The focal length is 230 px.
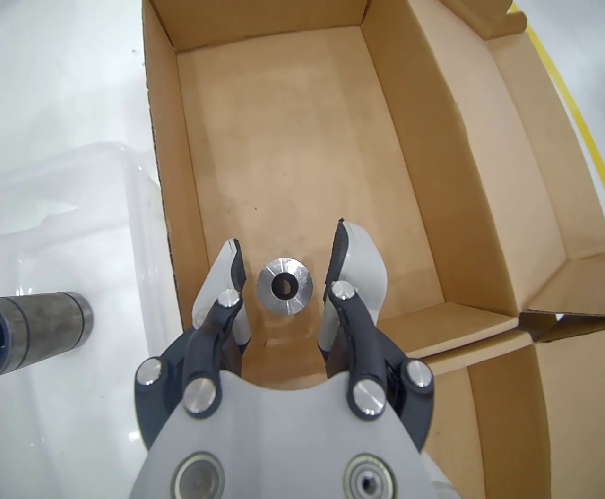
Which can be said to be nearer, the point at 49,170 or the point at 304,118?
the point at 49,170

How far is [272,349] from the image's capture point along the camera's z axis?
0.595 ft

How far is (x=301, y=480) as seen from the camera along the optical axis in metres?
0.04

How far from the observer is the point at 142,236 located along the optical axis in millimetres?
106

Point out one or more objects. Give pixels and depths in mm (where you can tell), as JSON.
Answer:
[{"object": "clear plastic bin", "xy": [71, 189]}, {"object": "dark metal cylinder", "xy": [43, 326]}, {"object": "box wall", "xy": [182, 227], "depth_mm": 157}]

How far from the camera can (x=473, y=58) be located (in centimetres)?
21.3

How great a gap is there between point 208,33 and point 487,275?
0.33m

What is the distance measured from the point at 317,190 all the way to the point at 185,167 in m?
0.12

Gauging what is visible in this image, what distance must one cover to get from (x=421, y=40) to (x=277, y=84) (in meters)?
0.13

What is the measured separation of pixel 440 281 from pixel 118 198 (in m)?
0.28

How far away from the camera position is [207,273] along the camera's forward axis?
187 mm

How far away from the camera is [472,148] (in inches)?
5.94

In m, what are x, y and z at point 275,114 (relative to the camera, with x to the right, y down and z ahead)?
(-0.020, -0.122, 0.217)

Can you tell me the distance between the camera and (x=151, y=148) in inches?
8.35

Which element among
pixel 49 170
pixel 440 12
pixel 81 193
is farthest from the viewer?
pixel 440 12

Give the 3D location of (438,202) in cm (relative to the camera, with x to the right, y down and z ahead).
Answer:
(12.2, -3.1, 18.7)

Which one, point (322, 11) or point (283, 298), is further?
point (322, 11)

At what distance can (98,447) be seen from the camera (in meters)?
0.18
